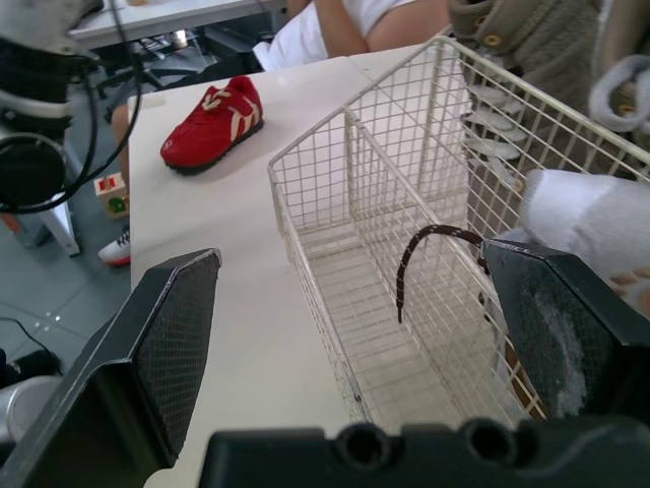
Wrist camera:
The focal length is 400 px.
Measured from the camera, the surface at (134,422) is 0.06 m away.
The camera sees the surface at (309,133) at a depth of 0.30 m.
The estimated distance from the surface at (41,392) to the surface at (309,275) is 0.35 m.
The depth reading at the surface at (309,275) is 0.25 m.
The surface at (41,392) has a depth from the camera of 0.40 m.
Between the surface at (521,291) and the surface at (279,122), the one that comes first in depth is the surface at (521,291).
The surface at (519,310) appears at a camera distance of 0.09 m.
